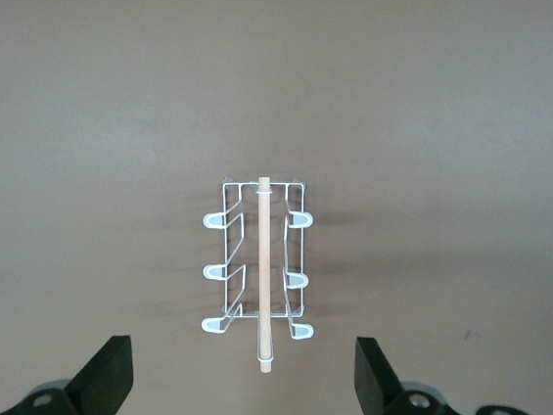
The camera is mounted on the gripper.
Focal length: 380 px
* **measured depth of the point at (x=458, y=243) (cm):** 66
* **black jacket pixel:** Can't see any black jacket.
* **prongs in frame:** Yes.
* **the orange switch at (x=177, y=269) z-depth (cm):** Can't see any orange switch.
